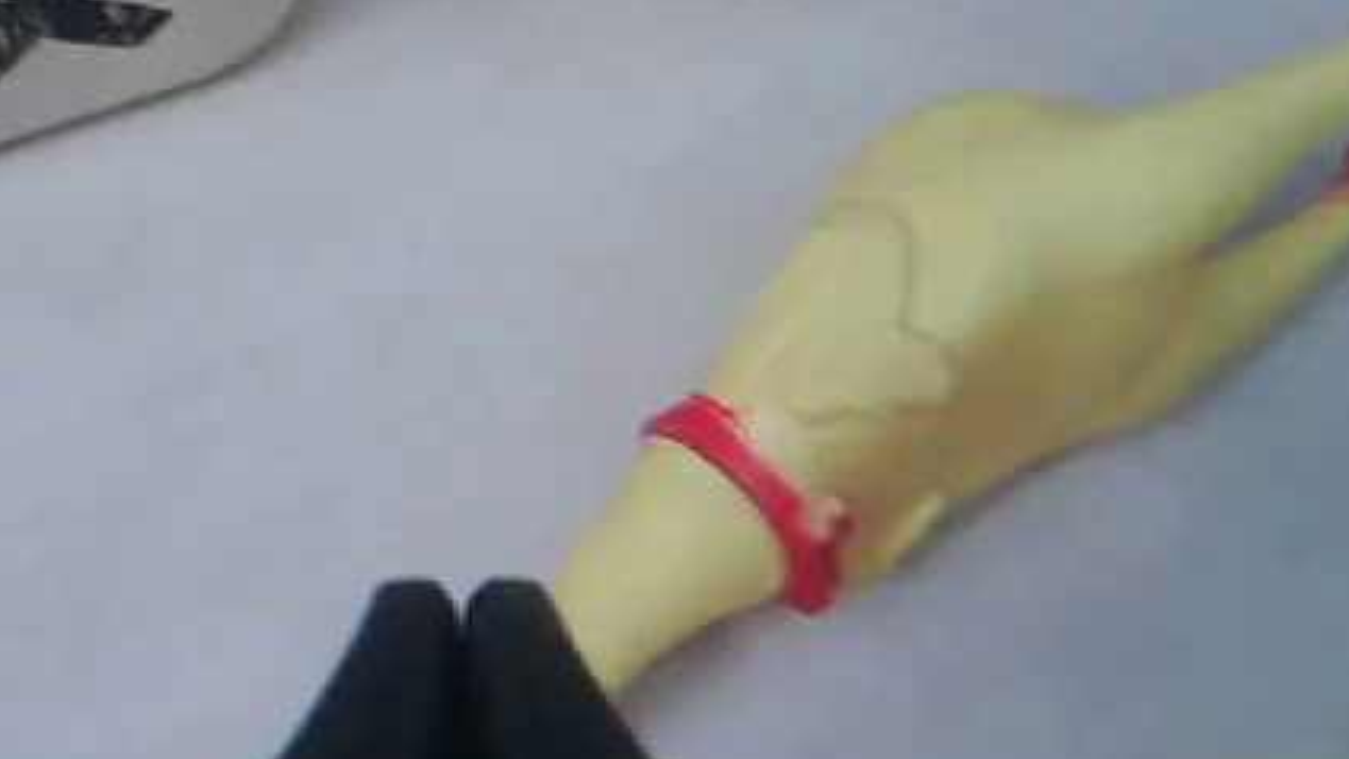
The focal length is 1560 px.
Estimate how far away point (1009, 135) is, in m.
0.32
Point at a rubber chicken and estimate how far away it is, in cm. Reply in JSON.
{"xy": [1022, 279], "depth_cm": 30.2}
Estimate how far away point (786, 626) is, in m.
0.35
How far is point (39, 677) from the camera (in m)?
0.33
